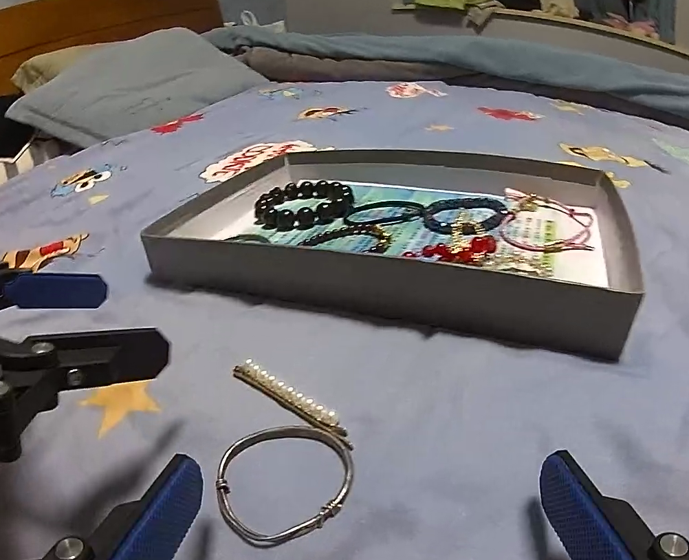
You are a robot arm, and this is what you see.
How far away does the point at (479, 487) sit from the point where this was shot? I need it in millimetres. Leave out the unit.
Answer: 116
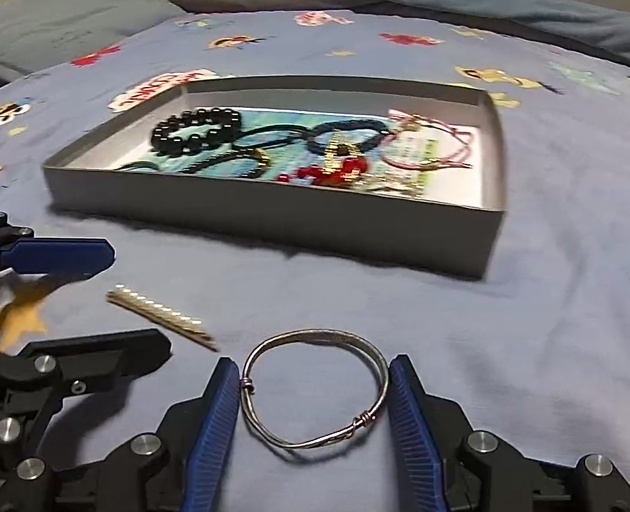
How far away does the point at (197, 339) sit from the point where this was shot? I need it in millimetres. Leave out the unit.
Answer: 147
